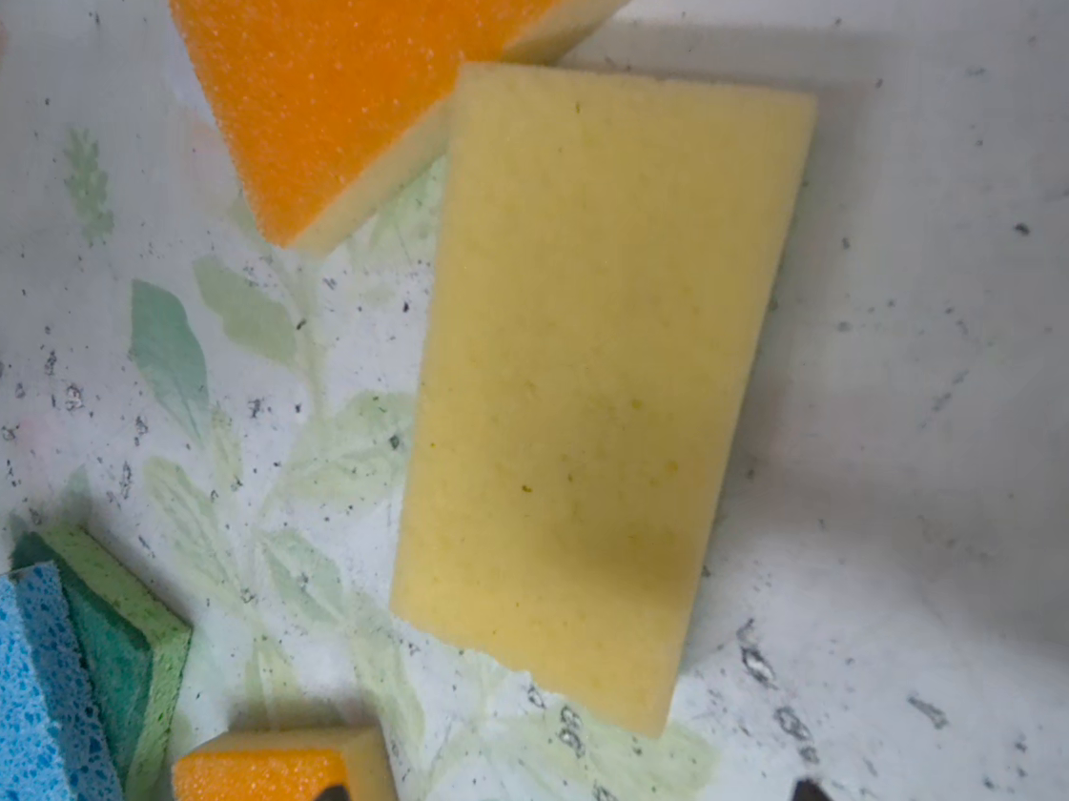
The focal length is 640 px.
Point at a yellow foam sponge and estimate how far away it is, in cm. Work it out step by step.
Location: (621, 187)
Edge pixels: (500, 659), (642, 78)
Apparent size = sqrt((642 - 500)**2 + (659 - 78)**2) = 598 px
Actual size ~ 11.4 cm
Distance = focal length * actual size / apparent size = 640 * 11.4 / 598 = 12.2 cm
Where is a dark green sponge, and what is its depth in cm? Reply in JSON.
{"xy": [132, 636], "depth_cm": 20.4}
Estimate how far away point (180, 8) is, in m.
0.159
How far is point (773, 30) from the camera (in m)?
0.123
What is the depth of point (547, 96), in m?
0.122
